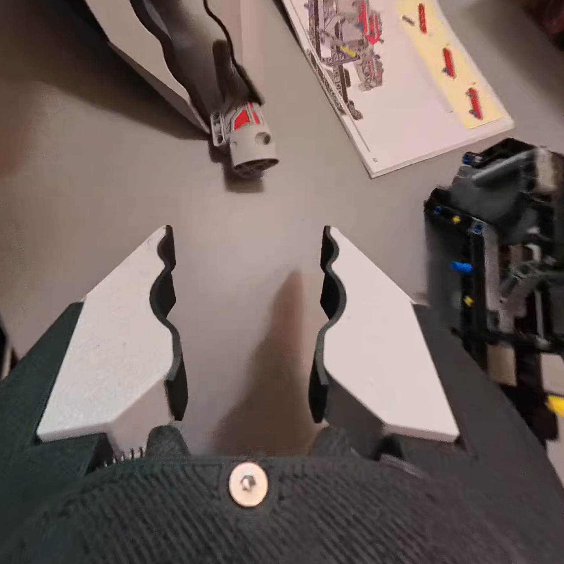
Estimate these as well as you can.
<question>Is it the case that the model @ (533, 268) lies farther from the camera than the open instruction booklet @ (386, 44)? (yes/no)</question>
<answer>no</answer>
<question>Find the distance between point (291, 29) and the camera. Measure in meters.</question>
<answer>about 0.215 meters</answer>
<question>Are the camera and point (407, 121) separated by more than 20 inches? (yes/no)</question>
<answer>no</answer>
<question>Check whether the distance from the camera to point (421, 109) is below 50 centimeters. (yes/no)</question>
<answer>yes</answer>
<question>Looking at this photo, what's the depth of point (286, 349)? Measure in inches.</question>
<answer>about 6.8 inches</answer>
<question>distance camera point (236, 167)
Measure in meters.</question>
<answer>about 0.168 meters</answer>
